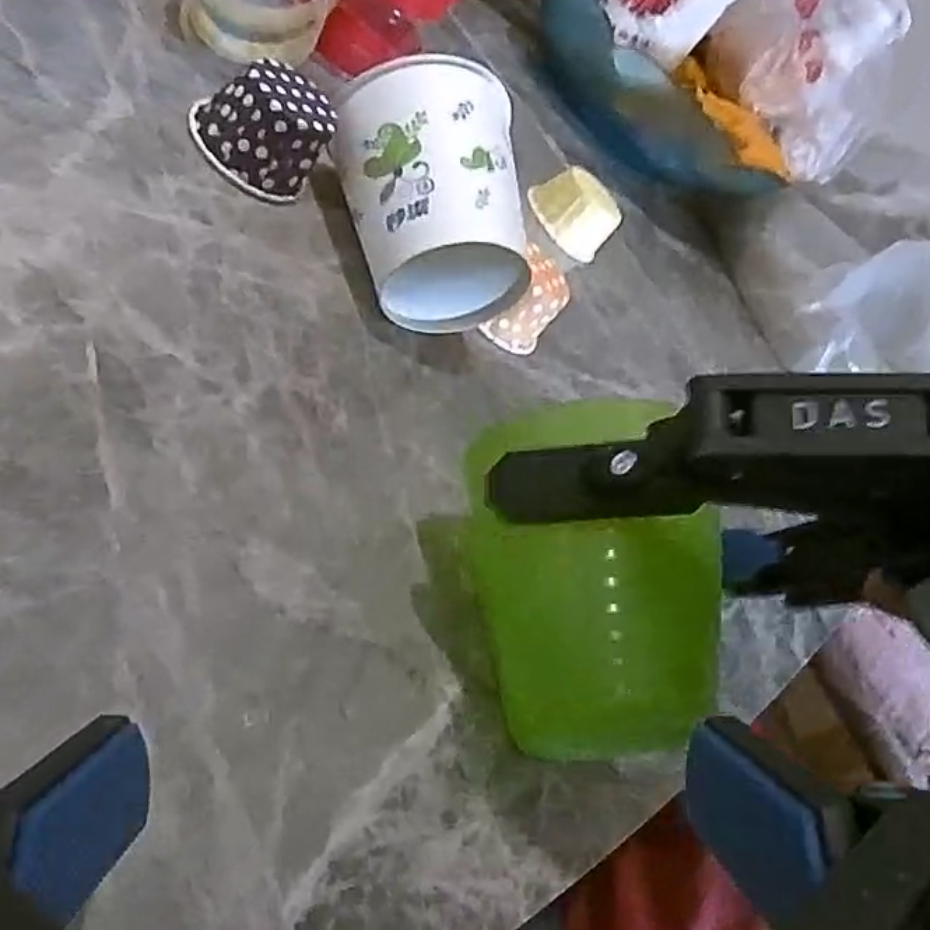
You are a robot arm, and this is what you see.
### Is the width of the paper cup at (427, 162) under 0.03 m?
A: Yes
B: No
B

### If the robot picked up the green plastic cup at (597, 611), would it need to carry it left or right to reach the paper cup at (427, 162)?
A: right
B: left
B

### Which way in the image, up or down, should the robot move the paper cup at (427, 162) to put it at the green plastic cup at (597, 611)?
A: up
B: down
B

